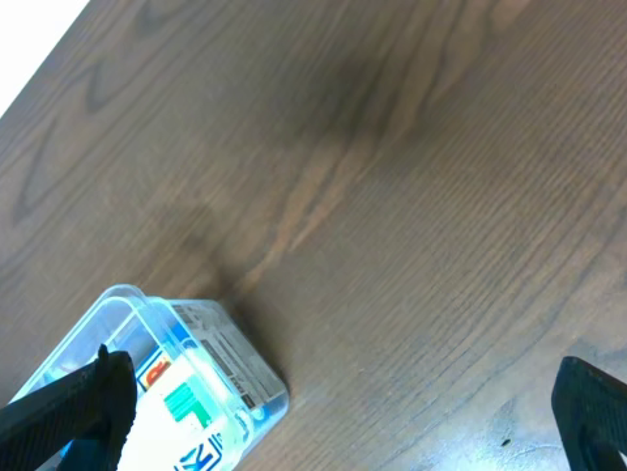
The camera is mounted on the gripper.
Measured against the claw, the container at (239, 356) lies left.
Along the gripper's pointing direction, the container at (239, 356) lies ahead of the fingertips by 0.170 m.
